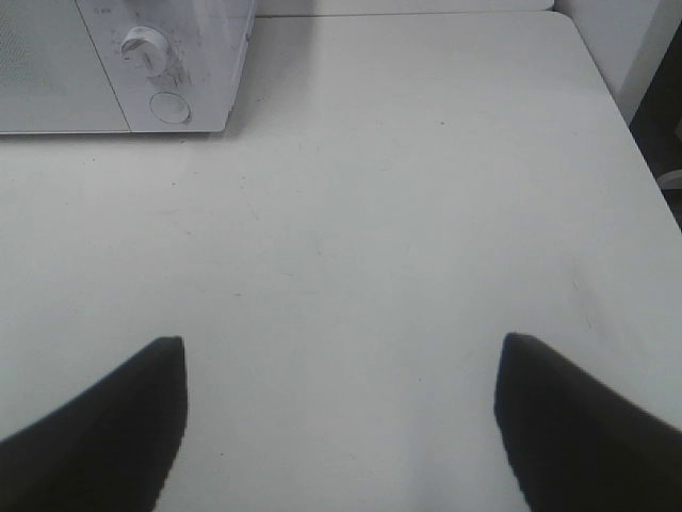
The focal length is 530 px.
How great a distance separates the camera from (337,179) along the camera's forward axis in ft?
1.625

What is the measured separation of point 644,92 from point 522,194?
0.219 metres

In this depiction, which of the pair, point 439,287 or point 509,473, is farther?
point 439,287

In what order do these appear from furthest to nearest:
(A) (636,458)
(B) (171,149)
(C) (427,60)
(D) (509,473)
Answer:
(C) (427,60)
(B) (171,149)
(D) (509,473)
(A) (636,458)

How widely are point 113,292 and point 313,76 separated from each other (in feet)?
1.059

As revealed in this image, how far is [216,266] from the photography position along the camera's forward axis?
0.436 meters

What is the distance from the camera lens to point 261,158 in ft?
1.695

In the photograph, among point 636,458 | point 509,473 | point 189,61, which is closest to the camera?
point 636,458

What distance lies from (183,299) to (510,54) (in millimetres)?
455

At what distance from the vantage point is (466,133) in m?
0.531

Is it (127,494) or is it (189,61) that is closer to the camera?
(127,494)

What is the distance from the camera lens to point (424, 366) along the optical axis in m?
0.374

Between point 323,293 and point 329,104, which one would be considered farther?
point 329,104

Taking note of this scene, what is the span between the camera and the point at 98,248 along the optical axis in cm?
45.3

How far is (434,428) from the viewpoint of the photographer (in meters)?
0.346

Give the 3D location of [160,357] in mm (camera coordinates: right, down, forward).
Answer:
(-35, 24, 103)

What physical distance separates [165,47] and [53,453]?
0.424 metres

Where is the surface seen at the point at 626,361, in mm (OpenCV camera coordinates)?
(198, 87, 373)

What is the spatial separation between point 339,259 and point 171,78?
0.721 feet

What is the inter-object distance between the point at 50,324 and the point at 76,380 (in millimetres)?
56

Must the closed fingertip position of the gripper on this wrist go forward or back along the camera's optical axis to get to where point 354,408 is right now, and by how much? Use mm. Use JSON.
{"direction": "forward", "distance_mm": 236}

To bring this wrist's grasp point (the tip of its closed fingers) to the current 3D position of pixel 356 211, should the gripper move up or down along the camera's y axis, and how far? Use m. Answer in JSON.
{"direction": "up", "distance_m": 0.052}

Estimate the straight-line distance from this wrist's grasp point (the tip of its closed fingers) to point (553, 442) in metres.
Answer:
0.045

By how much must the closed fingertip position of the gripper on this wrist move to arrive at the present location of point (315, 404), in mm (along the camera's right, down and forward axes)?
(-17, 83, 239)

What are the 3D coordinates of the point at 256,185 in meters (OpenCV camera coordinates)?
(-0.079, -0.047, 0.494)

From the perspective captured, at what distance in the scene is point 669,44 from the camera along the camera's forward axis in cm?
54.3

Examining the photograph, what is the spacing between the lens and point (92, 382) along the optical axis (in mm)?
377
